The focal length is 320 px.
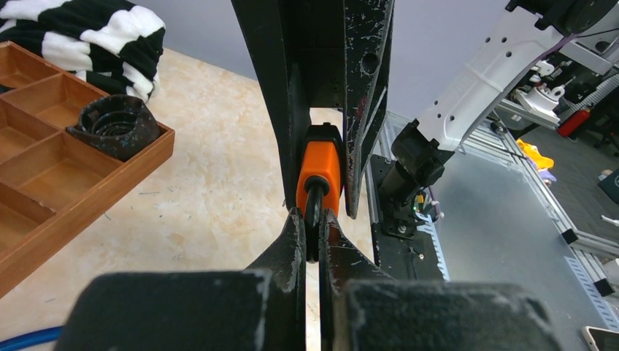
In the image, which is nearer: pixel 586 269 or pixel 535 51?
pixel 535 51

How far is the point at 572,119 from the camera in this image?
4.22 m

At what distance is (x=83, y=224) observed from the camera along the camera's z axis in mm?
343

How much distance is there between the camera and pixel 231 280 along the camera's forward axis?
3.4 centimetres

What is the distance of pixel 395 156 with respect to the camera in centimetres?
52.8

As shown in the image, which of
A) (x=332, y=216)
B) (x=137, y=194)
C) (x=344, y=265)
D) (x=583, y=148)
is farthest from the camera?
(x=583, y=148)

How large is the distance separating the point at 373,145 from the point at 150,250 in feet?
0.98

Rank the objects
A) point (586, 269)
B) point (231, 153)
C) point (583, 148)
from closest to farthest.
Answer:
point (231, 153) → point (586, 269) → point (583, 148)

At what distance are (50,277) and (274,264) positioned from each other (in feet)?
1.12

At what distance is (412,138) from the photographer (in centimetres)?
50.4

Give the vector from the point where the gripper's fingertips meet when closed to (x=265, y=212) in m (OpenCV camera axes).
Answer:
(-0.072, 0.034, 0.312)

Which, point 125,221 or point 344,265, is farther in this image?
point 125,221

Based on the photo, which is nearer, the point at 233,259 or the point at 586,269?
the point at 233,259

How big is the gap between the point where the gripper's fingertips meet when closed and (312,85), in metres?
0.09

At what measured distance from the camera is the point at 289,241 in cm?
10.3

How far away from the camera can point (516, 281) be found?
1.836ft

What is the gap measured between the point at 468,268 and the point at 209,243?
16.86 inches

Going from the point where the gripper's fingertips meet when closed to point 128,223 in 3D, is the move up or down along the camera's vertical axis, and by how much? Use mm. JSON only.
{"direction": "down", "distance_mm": 38}

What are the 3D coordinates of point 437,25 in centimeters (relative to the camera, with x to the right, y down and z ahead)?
(26.8, -32.6, 68.1)

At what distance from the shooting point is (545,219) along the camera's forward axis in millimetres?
763

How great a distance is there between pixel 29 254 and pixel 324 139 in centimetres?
30.9

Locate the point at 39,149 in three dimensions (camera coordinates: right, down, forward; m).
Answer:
(-0.309, -0.029, 0.349)

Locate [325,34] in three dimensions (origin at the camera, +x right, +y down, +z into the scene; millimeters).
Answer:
(6, -74, 166)

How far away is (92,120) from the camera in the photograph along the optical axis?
1.257 feet

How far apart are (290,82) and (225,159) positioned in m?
0.37

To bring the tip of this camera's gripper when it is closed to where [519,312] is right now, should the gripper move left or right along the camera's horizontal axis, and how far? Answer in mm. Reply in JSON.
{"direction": "right", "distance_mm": 21}

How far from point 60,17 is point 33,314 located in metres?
0.43
